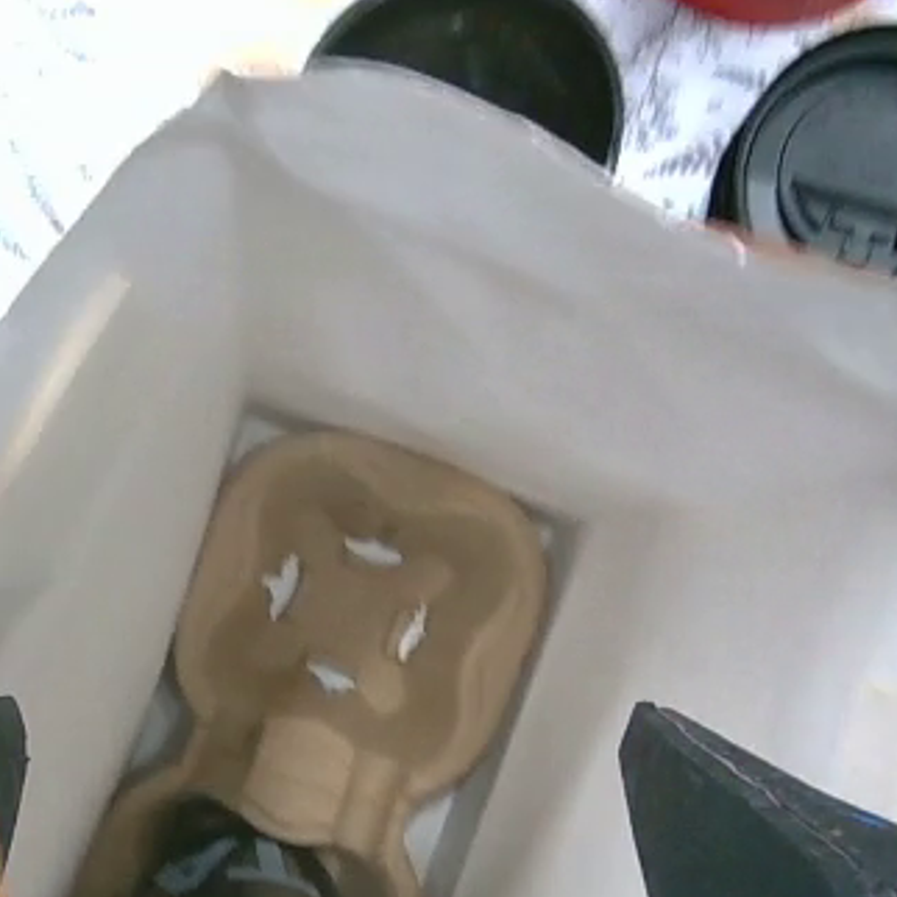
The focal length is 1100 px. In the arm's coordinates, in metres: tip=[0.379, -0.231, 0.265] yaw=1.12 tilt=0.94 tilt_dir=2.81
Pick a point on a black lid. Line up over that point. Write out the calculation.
Black lid: pixel (890, 154)
Going straight down, the gripper lands at: (431, 688)
Gap right in the picture ≈ 0.141 m
Gap up in the picture ≈ 0.165 m
Picture right, in the arm's axes = (cos(yaw), sin(yaw)) = (cos(1.12), sin(1.12)) = (0.436, 0.900)
Picture up, in the arm's axes = (-sin(yaw), cos(yaw)) = (-0.900, 0.436)
Move = gap right × picture right + gap up × picture up = 0.141 × (0.436, 0.900) + 0.165 × (-0.900, 0.436) = (-0.087, 0.199) m
New position = tip + move = (0.379, -0.231) + (-0.087, 0.199) = (0.292, -0.032) m
Length of the move = √((-0.087)² + 0.199²) = 0.217 m
Lined up to begin with (within 0.02 m)? 0.217 ≥ 0.02, so no
